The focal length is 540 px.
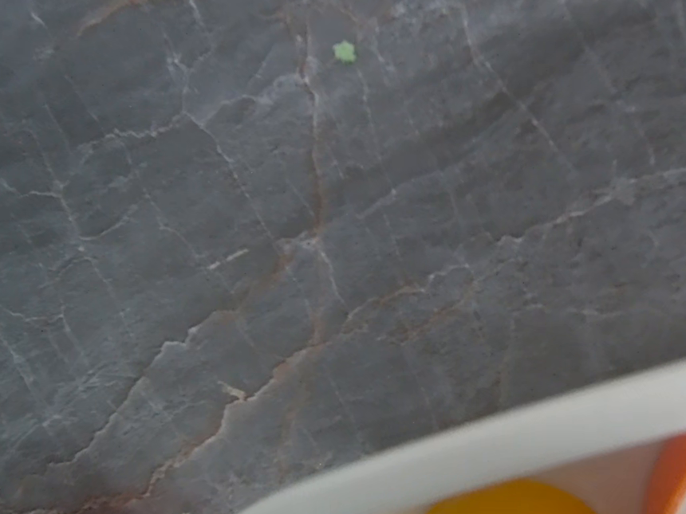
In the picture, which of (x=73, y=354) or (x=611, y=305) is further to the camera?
(x=73, y=354)

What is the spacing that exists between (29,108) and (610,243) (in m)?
0.149

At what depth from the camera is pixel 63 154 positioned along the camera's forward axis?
16.3 centimetres

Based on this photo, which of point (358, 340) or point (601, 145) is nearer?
point (601, 145)

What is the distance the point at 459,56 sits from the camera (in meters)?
0.120

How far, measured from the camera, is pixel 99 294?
15.9 centimetres

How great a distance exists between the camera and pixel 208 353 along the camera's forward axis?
145mm

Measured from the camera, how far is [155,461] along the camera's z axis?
0.499 feet

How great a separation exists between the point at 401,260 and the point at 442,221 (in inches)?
0.49

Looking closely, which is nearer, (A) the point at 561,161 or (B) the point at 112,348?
(A) the point at 561,161

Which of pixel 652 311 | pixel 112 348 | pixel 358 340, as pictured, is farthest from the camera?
pixel 112 348

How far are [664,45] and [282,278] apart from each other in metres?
0.098

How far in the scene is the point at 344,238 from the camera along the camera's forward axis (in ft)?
0.429

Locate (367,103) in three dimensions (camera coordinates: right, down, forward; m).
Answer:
(0.007, -0.032, 0.129)

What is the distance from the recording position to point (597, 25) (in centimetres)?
10.7

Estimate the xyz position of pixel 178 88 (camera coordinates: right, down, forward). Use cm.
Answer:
(-3.6, -3.7, 15.0)

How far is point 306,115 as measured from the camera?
0.135 meters

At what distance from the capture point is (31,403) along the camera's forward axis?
16.8cm

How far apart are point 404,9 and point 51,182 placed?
0.100 m

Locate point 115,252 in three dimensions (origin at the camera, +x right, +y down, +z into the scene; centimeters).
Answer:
(-5.4, 0.0, 15.7)

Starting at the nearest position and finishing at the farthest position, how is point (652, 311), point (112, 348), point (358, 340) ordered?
1. point (652, 311)
2. point (358, 340)
3. point (112, 348)
